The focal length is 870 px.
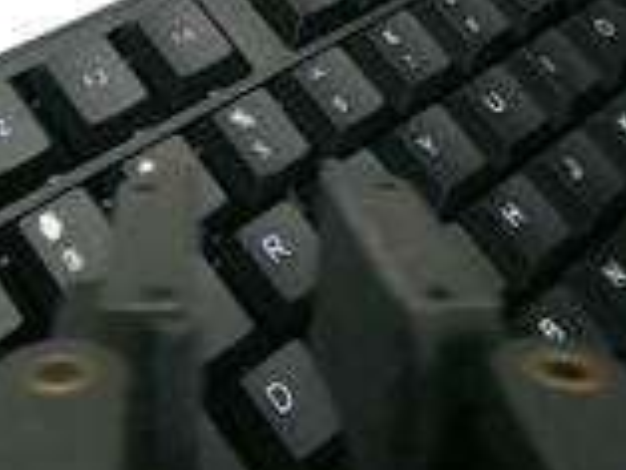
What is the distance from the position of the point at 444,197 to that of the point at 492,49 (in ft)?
0.127

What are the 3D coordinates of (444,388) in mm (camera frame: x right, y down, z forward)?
(11, 13, 80)

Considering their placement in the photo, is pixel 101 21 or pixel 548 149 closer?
pixel 101 21

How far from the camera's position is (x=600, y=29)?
18.8cm

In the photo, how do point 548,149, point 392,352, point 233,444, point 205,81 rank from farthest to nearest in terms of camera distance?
point 548,149, point 205,81, point 233,444, point 392,352

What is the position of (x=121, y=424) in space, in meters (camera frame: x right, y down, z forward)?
(-0.014, 0.014, 0.064)

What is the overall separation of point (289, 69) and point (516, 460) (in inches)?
3.97

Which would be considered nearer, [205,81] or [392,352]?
[392,352]

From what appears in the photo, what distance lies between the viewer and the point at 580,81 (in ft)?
0.587

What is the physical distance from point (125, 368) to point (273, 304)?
6.7 centimetres

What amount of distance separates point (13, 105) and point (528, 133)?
0.310ft

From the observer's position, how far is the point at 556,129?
0.177 m

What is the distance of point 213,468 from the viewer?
12.3 centimetres

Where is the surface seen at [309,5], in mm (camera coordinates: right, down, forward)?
(-1, -43, 161)

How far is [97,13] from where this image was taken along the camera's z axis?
147mm

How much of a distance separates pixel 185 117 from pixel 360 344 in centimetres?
6.7

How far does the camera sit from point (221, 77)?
151 mm

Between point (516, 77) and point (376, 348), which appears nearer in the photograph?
point (376, 348)

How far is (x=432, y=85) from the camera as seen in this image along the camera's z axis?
167 millimetres

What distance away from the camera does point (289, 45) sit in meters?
0.161

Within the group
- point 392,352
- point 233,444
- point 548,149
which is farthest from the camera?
point 548,149

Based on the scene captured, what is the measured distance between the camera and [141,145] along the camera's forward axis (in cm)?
14.0

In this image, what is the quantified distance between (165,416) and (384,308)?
23mm
